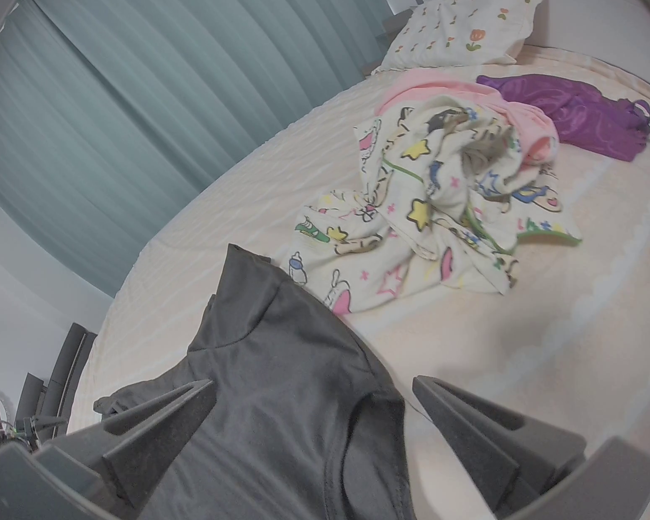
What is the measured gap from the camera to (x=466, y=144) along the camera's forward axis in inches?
5.23

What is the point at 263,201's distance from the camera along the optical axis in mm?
431

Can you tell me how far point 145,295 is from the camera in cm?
51.0

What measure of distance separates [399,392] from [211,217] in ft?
2.031

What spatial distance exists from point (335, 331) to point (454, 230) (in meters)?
0.111

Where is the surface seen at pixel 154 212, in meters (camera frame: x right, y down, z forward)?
(-1.267, -0.381, 1.332)

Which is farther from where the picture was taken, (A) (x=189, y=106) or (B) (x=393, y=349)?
(A) (x=189, y=106)

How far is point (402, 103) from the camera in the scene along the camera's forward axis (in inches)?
8.28

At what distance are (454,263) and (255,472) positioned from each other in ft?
0.698

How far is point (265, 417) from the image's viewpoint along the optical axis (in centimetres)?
13.8

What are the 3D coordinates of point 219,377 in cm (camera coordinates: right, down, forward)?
(-10.7, 11.9, 18.7)

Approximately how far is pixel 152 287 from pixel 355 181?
0.620 m

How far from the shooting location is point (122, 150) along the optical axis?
3.231 ft

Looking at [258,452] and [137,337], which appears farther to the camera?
[137,337]

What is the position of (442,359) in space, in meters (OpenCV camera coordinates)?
(0.077, 0.063, 0.123)

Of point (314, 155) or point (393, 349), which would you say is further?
point (314, 155)

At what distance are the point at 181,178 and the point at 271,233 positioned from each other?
4.501ft

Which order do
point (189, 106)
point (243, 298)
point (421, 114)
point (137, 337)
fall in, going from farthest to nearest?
point (189, 106), point (137, 337), point (243, 298), point (421, 114)

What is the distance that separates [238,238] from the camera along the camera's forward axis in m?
0.384

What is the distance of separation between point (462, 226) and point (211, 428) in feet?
0.897

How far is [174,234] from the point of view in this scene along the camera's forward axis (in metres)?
0.756

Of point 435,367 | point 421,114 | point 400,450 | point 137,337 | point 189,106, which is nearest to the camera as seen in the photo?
point 400,450

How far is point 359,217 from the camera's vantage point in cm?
18.5
